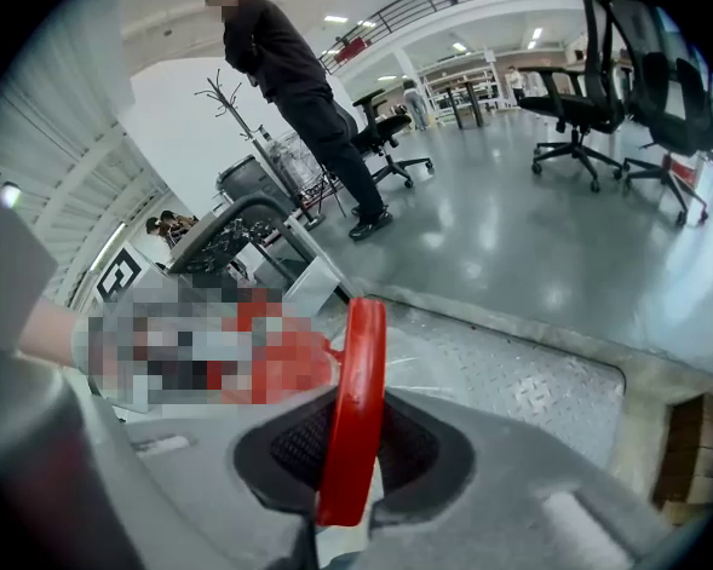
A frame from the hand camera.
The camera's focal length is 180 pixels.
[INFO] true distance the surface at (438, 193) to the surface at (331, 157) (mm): 717
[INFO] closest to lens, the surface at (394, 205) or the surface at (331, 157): surface at (331, 157)
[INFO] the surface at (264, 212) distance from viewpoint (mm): 769
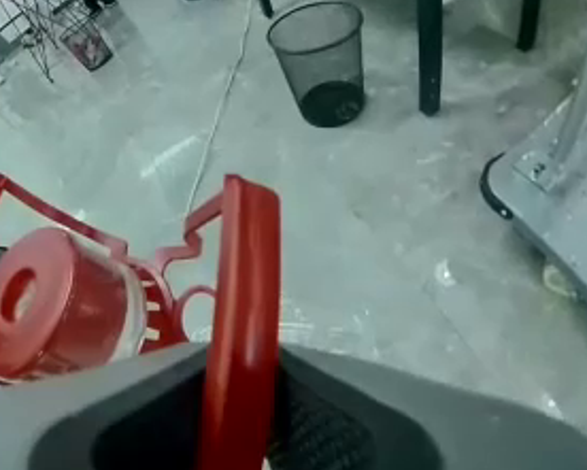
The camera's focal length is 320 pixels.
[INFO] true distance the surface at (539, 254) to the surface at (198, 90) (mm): 1155
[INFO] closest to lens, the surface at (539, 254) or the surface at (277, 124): surface at (539, 254)
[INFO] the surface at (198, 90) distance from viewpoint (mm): 1100
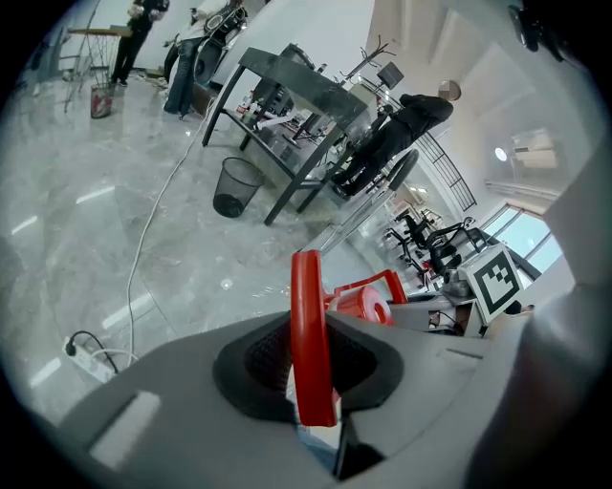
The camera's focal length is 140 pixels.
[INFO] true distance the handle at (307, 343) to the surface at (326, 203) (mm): 1176
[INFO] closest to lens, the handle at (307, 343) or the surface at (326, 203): handle at (307, 343)
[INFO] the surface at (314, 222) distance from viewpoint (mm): 1293
